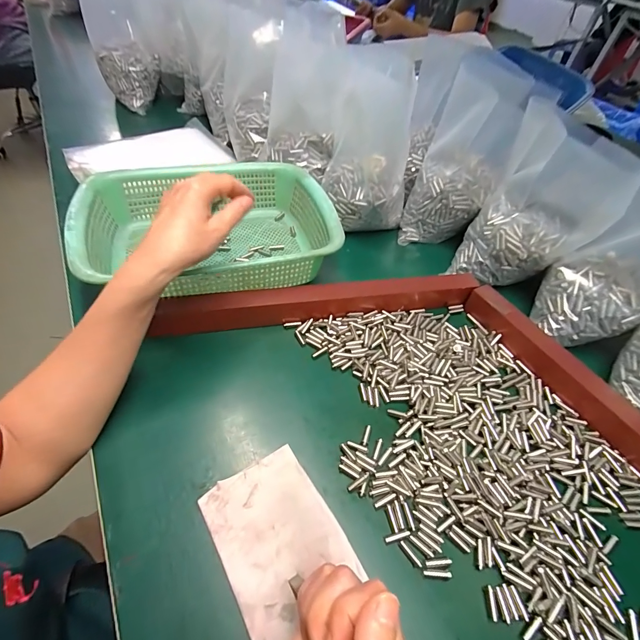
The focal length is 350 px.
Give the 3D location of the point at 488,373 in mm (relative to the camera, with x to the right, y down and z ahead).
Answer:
(191, 61, 394)

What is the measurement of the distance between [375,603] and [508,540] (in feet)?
0.572

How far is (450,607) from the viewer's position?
0.845 ft

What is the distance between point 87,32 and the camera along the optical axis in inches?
48.11

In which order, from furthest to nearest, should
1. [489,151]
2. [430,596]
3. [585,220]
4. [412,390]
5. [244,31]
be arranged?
[244,31] > [489,151] > [585,220] > [412,390] > [430,596]

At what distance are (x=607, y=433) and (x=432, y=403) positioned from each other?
17.5 cm

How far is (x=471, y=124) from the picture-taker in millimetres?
438

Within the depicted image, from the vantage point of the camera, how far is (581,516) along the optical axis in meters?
0.302

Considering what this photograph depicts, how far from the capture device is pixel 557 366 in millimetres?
383

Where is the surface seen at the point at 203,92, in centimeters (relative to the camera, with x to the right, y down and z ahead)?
(-23.6, -45.9, 70.1)

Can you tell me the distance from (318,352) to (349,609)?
0.245m

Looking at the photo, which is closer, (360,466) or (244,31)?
(360,466)

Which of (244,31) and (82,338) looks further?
(244,31)

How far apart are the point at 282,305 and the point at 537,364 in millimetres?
300

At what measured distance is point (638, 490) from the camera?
0.319 m

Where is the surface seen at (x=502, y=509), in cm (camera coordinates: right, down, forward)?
(15.5, 16.1, 29.5)

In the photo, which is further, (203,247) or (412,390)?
(412,390)

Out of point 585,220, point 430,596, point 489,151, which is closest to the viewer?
point 430,596

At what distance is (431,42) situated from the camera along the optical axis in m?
0.499

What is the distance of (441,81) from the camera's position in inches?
19.54

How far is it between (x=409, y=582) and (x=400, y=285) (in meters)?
0.293

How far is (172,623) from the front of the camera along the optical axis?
23.6 cm

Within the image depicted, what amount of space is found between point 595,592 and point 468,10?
153.4cm
